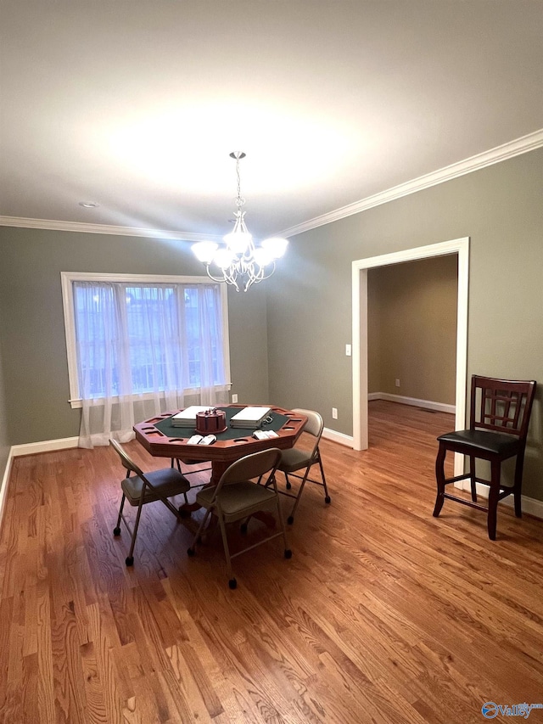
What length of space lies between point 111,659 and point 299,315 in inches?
159

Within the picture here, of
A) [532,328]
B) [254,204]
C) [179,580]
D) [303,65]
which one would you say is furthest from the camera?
[254,204]

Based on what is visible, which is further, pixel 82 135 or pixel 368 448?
pixel 368 448

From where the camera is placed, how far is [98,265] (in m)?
4.76

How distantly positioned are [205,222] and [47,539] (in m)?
3.51

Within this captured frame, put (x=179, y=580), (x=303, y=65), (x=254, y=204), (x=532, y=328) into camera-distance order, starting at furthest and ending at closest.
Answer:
1. (x=254, y=204)
2. (x=532, y=328)
3. (x=179, y=580)
4. (x=303, y=65)

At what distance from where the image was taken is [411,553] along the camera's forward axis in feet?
8.29

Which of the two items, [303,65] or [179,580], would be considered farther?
[179,580]

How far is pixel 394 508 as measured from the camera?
311 cm

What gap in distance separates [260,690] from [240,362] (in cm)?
436

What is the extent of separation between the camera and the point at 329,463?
4074 mm

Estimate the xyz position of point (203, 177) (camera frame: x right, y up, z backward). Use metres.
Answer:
(-0.54, 1.46, -3.21)

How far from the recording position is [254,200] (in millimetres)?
3865

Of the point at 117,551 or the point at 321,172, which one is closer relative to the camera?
the point at 117,551

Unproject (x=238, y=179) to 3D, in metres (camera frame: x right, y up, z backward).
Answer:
(-0.26, 1.45, -3.22)

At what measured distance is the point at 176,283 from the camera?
17.0 ft

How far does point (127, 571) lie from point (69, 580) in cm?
32

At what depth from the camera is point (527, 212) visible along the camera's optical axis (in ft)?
9.08

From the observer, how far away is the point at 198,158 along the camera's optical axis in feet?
9.27

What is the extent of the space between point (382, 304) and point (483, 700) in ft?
19.6

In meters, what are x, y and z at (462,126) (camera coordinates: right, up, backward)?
(1.17, 1.44, -2.48)

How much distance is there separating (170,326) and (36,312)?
1481mm

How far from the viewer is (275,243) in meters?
2.89
